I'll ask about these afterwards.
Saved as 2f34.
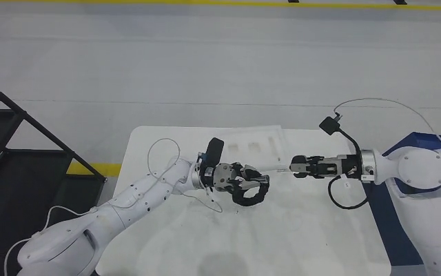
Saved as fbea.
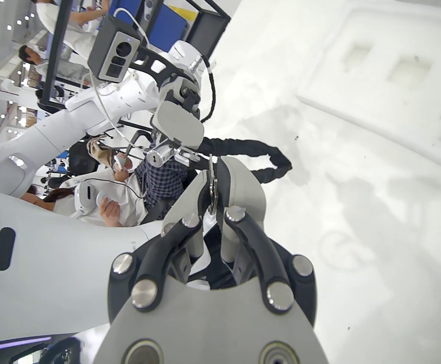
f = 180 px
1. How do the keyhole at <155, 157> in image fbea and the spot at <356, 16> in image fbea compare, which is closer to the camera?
That would be the keyhole at <155, 157> in image fbea.
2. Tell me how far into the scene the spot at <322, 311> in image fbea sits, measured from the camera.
35.1cm or so.
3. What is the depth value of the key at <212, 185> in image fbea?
I'd say 11.5cm.
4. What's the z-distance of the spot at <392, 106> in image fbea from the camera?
Around 26.1cm.
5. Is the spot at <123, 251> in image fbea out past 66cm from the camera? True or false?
False
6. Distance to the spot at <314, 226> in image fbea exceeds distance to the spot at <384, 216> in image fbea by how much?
Around 7.8cm deeper.
